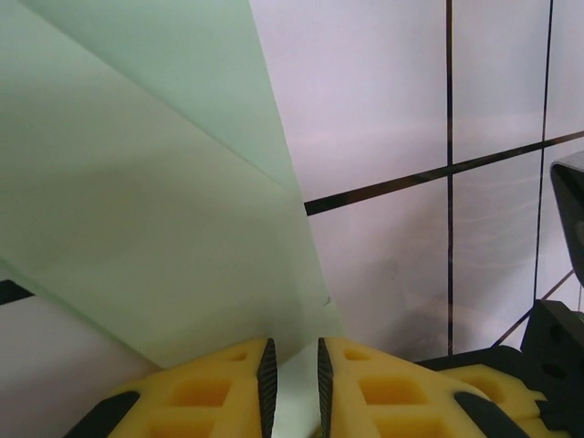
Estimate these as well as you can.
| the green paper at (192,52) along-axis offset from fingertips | 1.3 centimeters |
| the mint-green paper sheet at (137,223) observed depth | 7.2 centimeters |
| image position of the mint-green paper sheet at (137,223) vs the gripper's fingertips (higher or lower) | higher |
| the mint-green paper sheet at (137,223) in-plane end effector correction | 3.2 centimeters left, 4.0 centimeters up |
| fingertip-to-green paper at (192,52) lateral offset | 2.2 centimeters left |
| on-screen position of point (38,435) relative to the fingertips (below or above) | below |
